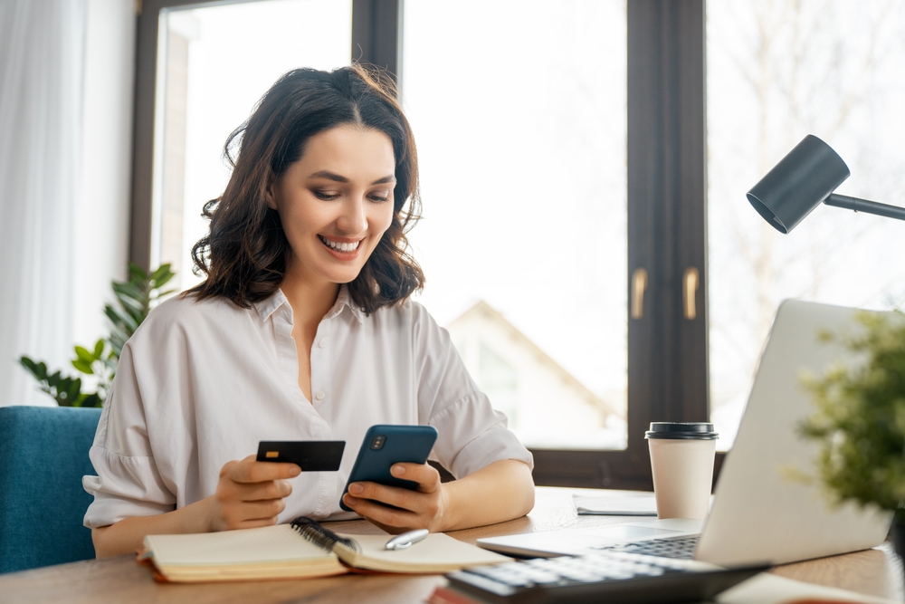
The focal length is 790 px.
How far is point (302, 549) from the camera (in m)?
0.792
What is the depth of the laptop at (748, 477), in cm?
69.1
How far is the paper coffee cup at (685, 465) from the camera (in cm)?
116.2
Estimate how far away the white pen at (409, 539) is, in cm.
85.8
